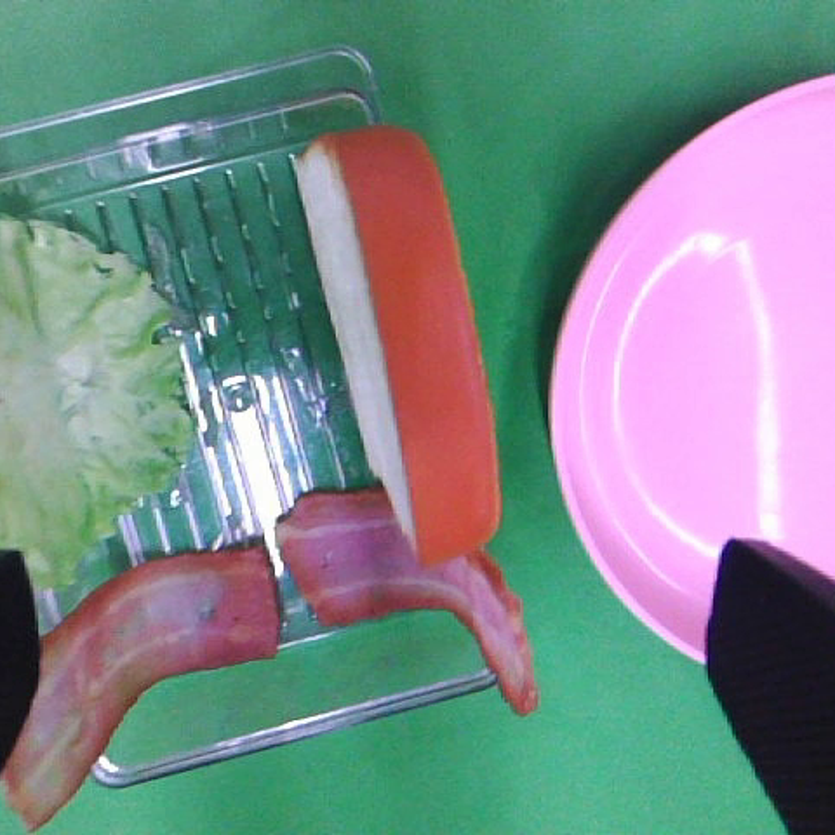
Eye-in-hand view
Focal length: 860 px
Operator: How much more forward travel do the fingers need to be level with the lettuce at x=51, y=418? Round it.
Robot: approximately 0.16 metres
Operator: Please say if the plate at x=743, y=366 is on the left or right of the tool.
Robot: right
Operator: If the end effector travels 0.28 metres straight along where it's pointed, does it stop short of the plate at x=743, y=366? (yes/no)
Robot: no
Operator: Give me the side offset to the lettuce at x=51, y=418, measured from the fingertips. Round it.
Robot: left: 0.10 metres
